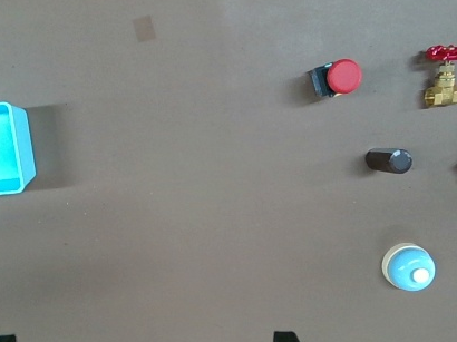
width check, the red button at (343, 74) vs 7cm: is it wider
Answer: No
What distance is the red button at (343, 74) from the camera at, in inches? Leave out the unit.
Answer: 19.1
